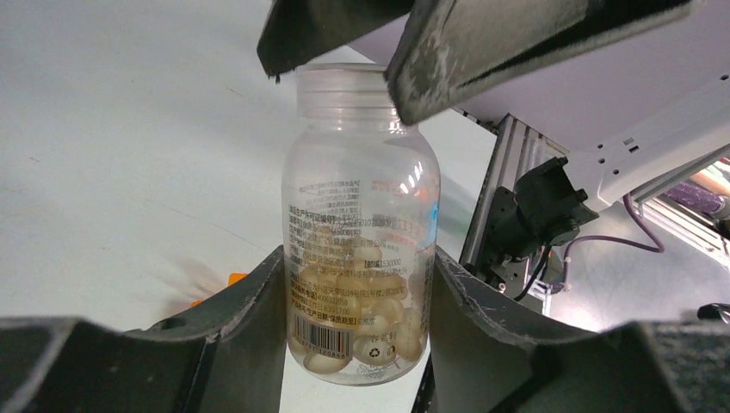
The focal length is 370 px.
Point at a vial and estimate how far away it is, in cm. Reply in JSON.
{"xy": [361, 180], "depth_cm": 9.8}
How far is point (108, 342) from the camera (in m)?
0.042
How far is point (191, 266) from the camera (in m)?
0.375
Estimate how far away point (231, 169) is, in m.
0.453
